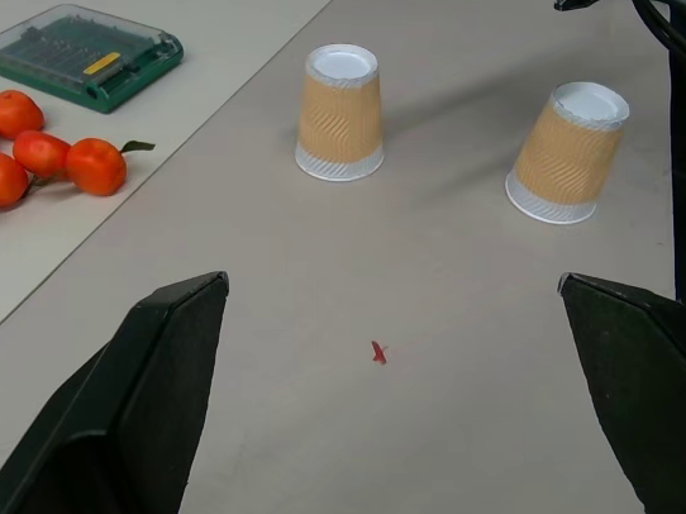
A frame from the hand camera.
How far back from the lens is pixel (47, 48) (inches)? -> About 19.0 inches.
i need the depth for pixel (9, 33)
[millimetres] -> It's 505 millimetres away.
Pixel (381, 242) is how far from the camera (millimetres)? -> Somewhere near 370 millimetres.
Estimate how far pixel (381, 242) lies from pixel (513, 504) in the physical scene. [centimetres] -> It comes to 19.1 centimetres.
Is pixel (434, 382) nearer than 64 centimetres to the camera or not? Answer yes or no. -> yes
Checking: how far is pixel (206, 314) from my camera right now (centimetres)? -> 8.9 centimetres from the camera.
